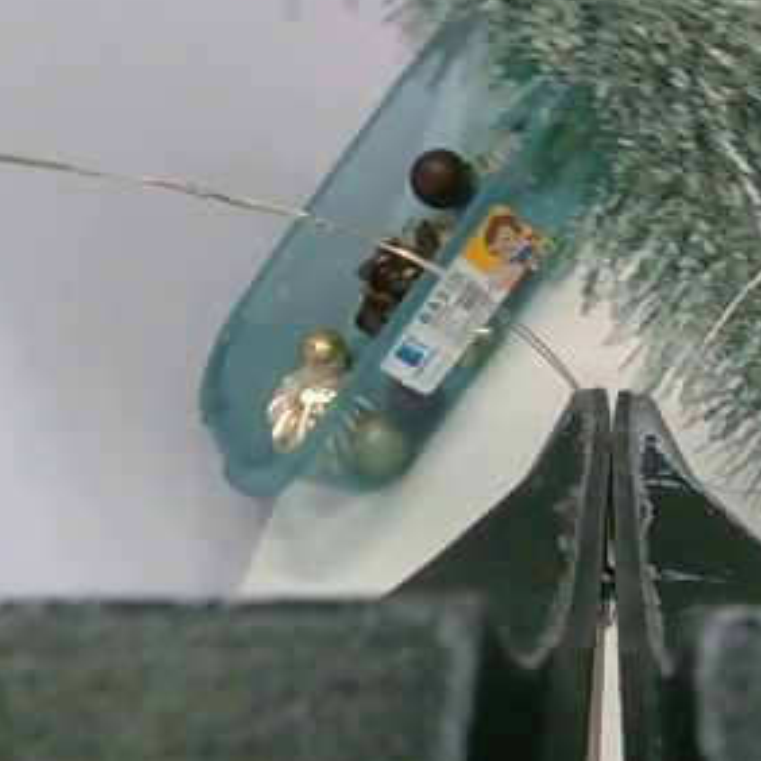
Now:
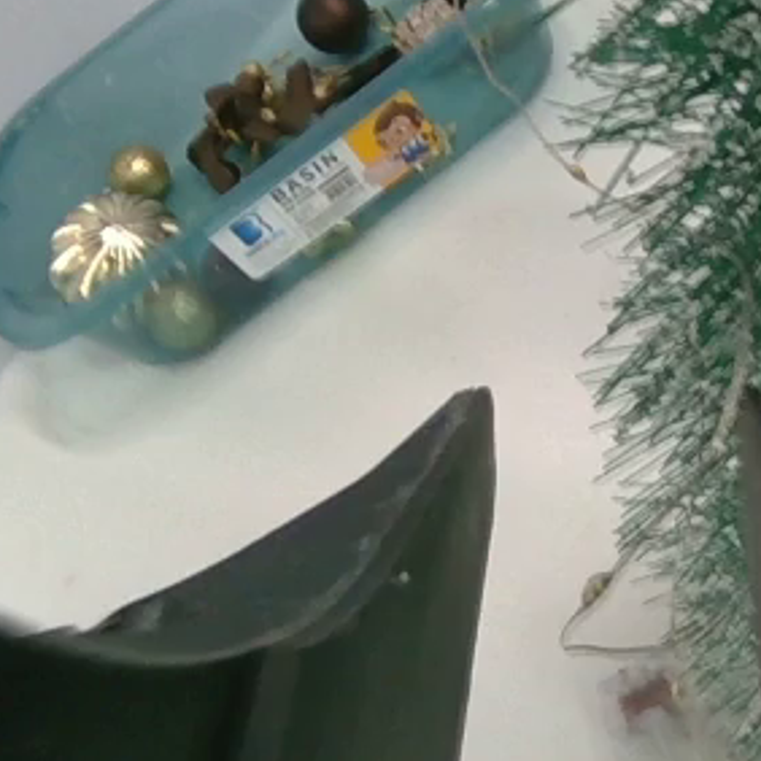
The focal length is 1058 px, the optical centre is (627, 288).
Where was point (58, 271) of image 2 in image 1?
[277, 436]
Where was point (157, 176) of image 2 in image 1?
[337, 349]
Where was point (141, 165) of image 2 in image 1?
[323, 344]
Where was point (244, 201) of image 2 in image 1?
[399, 329]
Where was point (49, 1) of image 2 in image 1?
[223, 236]
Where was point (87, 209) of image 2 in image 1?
[288, 381]
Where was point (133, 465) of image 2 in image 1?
[372, 575]
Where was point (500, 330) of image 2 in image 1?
[626, 369]
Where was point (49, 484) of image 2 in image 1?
hidden
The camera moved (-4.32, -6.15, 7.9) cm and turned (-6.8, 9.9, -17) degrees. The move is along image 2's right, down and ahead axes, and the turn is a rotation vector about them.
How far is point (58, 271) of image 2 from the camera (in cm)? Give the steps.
Match in image 1: (277, 436)
Lens distortion: small
Without the rotation = (277, 436) rotated by (6.8, -9.9, 17) degrees = (52, 173)
Disparity in y = 173 − 271 = -98 px
Pixels from centre = 173 − 288 = -115 px
Depth = (focal length × move down − pixels from centre × move ahead) / disparity = (1058 × (-6.15) − (-115) × 7.9) / (-98) = (-6506.7 − (-908.5)) / (-98) = -5598.2 / (-98) = 57.1 cm
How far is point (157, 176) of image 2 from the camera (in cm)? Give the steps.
Match in image 1: (337, 349)
Lens distortion: small
Without the rotation = (337, 349) rotated by (6.8, -9.9, 17) degrees = (142, 103)
Disparity in y = 103 − 176 = -73 px
Pixels from centre = 103 − 288 = -185 px
Depth = (focal length × move down − pixels from centre × move ahead) / disparity = (1058 × (-6.15) − (-185) × 7.9) / (-73) = (-6506.7 − (-1461.5)) / (-73) = -5045.2 / (-73) = 69.1 cm
